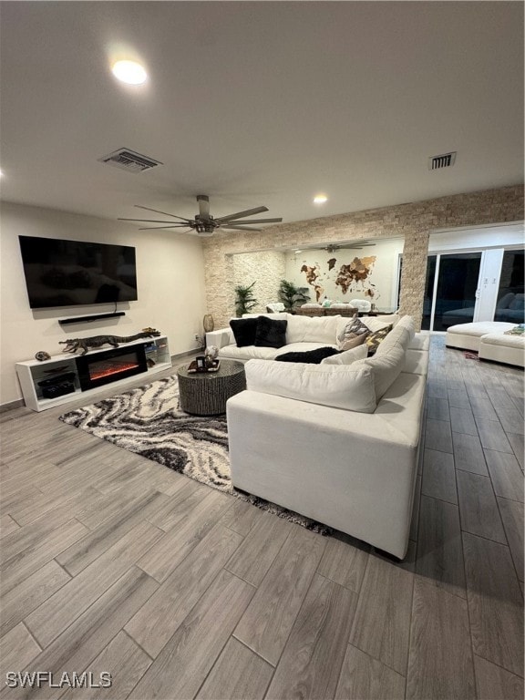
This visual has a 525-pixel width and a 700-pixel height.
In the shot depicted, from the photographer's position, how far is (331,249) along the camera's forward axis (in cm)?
818

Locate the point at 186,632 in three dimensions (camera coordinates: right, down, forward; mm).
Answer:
(-317, 1176, 1178)

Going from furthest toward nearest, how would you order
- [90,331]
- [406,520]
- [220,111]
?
[90,331], [220,111], [406,520]

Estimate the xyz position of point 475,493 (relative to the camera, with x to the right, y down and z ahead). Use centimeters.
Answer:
(141, 95, 187)

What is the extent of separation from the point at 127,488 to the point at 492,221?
502 cm

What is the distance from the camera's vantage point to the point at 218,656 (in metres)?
1.10

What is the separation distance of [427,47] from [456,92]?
49 centimetres

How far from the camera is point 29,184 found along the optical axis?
9.45ft

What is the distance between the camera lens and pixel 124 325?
4.80 meters

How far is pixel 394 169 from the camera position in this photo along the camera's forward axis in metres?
2.83

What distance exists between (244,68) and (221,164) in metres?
1.19

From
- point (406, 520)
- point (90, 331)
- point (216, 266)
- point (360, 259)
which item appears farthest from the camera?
point (360, 259)

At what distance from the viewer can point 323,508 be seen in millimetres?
1569

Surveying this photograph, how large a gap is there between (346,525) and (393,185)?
11.7 feet

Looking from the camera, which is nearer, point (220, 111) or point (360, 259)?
point (220, 111)

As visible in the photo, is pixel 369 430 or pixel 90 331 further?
pixel 90 331

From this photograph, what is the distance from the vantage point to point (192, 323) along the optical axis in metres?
6.09

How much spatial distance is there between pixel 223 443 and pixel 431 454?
1735 mm

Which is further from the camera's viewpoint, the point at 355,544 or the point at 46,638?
the point at 355,544

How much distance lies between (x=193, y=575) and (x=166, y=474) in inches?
34.1

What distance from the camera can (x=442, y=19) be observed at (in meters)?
1.23

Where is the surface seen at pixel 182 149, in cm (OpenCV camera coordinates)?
(-65, -164, 231)

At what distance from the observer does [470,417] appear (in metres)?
2.87
